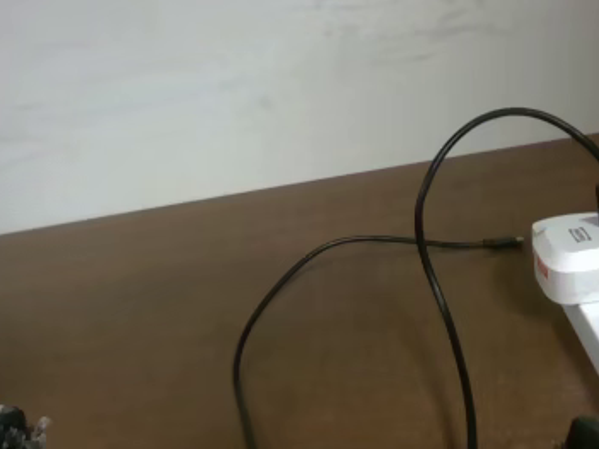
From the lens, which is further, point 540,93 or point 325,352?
point 540,93

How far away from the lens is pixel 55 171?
2.122 feet

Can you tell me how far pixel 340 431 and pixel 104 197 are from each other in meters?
0.455

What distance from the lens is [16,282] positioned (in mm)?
568

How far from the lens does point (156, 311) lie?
0.462 m

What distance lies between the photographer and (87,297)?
0.508 m

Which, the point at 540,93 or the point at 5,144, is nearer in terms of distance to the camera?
the point at 540,93

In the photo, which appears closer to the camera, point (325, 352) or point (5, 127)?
point (325, 352)

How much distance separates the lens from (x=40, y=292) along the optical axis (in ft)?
1.764

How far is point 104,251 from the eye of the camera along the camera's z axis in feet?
1.930

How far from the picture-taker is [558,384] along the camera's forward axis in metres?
0.307

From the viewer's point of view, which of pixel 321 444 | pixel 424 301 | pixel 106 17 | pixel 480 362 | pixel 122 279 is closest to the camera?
pixel 321 444

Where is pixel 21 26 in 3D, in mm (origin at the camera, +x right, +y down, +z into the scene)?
(-287, -204, 572)

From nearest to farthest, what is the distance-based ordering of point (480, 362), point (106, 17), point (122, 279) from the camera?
point (480, 362) < point (122, 279) < point (106, 17)

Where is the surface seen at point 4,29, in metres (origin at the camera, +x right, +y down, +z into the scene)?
(-0.306, -0.202, 0.575)

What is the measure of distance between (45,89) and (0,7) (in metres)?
0.088

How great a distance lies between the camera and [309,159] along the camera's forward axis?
0.620 m

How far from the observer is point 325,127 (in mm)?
602

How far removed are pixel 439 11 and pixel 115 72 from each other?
337mm

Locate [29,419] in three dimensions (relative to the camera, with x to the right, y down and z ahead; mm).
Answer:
(-186, 135, 378)

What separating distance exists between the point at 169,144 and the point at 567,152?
0.421 m

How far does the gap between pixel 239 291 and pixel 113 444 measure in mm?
162

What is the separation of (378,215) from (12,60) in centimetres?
41.8
